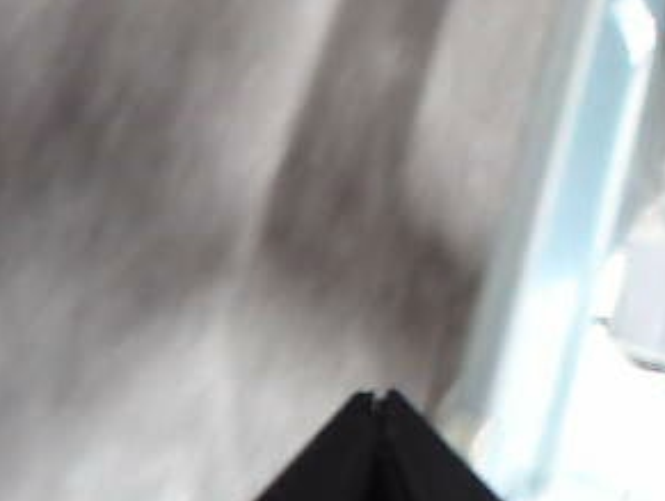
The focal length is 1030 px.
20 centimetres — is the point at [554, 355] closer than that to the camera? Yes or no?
Yes.

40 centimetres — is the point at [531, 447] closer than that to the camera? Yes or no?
Yes.

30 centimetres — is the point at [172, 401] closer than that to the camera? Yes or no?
Yes.

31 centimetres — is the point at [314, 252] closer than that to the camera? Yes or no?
Yes.

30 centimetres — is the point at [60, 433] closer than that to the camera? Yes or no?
Yes.

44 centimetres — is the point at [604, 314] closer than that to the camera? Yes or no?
Yes.

